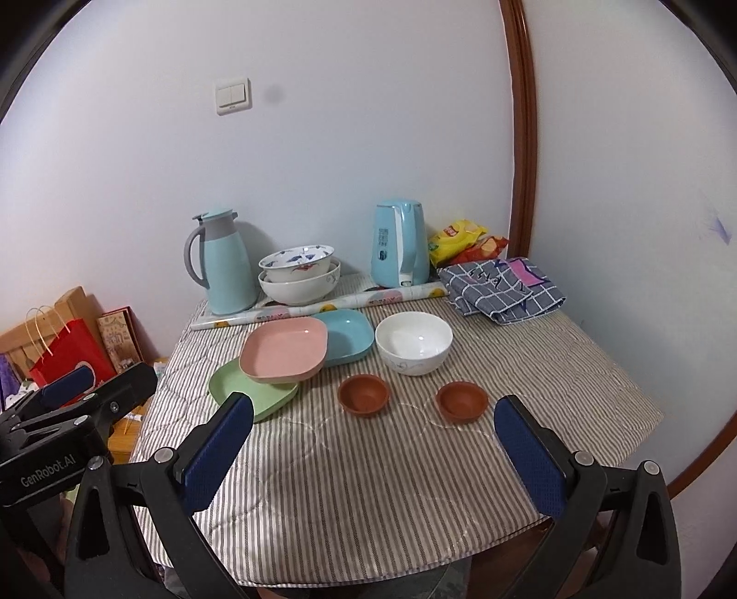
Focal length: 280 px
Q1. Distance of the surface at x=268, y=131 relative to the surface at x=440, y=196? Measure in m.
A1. 0.492 m.

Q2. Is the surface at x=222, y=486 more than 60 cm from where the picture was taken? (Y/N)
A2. N.

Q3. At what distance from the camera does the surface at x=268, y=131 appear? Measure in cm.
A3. 54.6 cm.

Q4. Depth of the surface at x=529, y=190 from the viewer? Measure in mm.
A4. 719 mm.

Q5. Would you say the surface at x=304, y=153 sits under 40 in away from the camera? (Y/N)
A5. Y.

